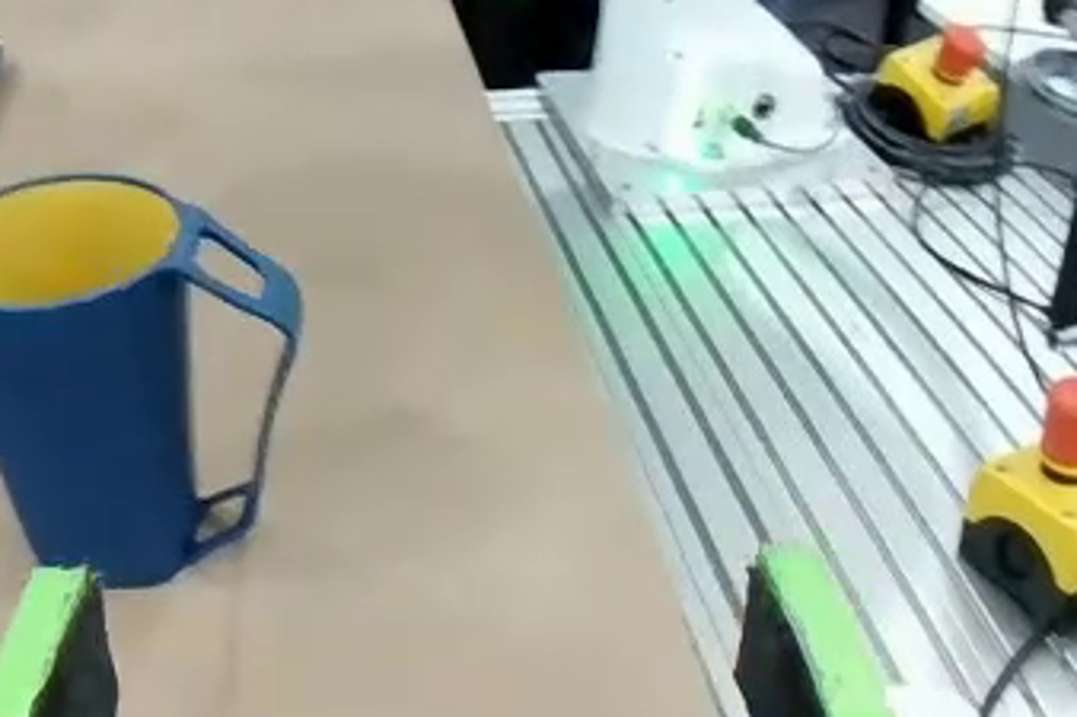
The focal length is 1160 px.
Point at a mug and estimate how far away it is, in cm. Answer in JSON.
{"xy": [68, 310], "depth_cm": 28.8}
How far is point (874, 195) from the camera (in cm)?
86.4
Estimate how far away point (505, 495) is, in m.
0.395
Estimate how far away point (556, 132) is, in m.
0.970
